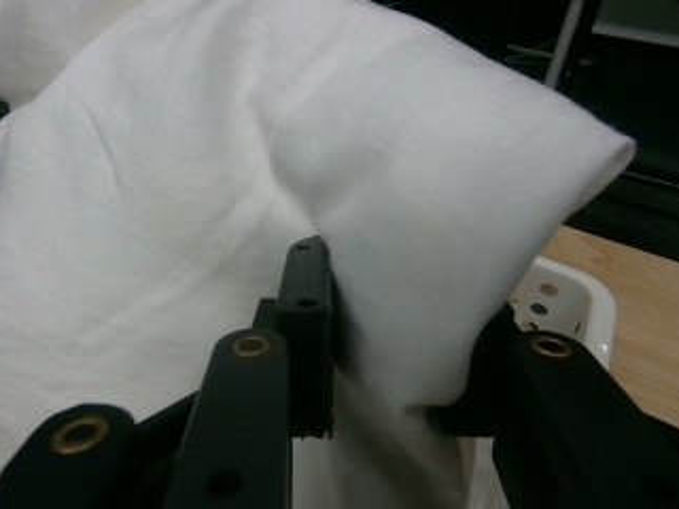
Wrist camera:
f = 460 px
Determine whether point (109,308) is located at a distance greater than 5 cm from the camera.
yes
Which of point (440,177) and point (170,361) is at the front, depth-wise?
point (440,177)
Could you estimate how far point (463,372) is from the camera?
7.7 cm
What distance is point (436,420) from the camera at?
8.2 cm
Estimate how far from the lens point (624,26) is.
143.9 cm
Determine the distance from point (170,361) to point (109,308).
1.9 cm
